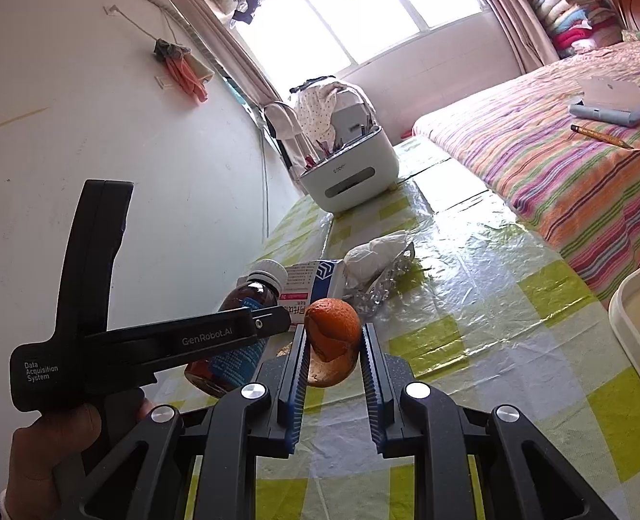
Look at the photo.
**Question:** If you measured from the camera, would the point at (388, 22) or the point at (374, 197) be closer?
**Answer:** the point at (374, 197)

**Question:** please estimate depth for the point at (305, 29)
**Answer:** 2099mm

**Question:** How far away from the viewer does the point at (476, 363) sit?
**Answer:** 157mm

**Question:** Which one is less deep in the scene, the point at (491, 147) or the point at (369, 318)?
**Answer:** the point at (369, 318)

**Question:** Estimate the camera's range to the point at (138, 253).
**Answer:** 700mm

